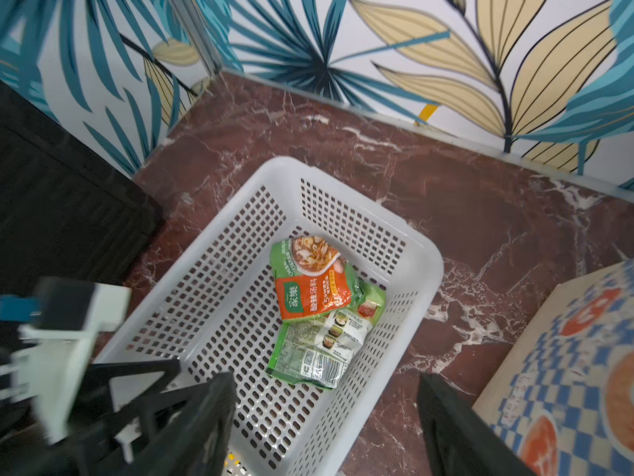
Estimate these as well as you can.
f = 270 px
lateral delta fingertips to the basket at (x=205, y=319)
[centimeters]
From here, 17.4 centimeters to the left.
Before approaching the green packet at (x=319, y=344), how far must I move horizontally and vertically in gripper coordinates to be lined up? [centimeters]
It's 0.9 centimeters to the left and 18.8 centimeters down.
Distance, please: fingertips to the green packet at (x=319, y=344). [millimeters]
About 268 millimeters straight-line.
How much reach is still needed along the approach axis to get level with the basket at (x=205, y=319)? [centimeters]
Roughly 23.0 centimeters.
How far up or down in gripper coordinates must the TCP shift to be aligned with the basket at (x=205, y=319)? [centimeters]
The up/down offset of the basket at (x=205, y=319) from the tool axis, in the end effector's frame, is 18.8 centimeters down.
